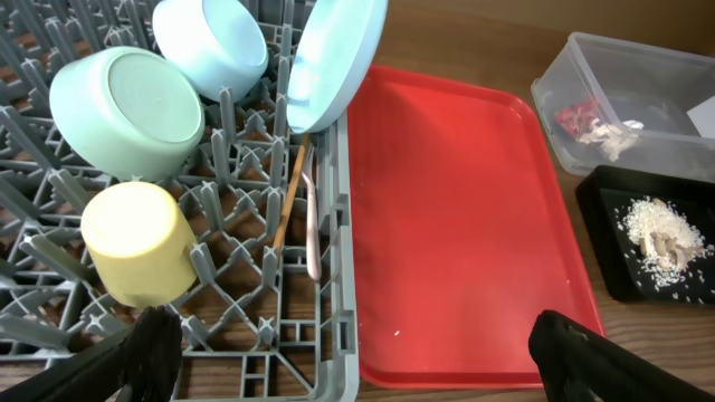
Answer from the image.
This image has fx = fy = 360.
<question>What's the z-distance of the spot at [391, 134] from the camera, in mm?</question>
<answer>478 mm</answer>
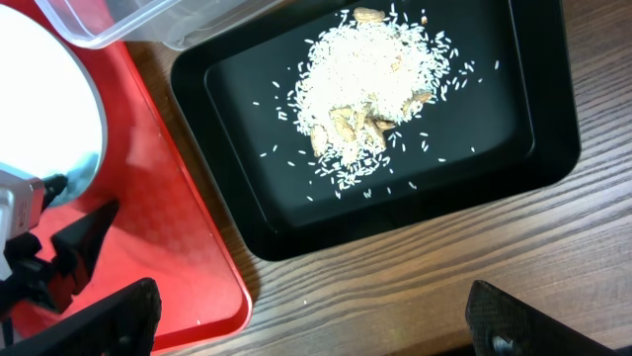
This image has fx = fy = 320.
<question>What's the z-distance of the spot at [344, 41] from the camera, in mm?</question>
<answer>253 mm</answer>
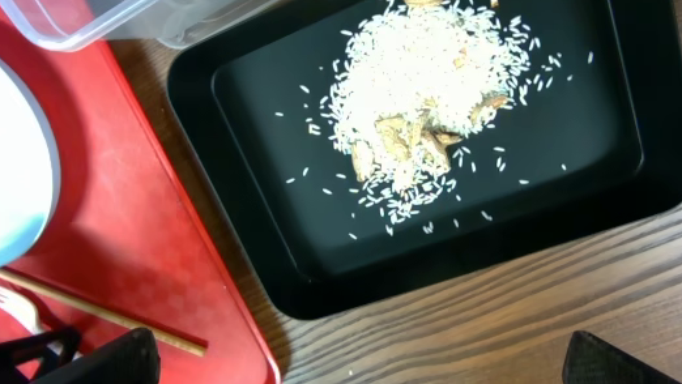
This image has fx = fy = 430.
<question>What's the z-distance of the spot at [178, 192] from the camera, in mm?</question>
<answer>314 mm</answer>
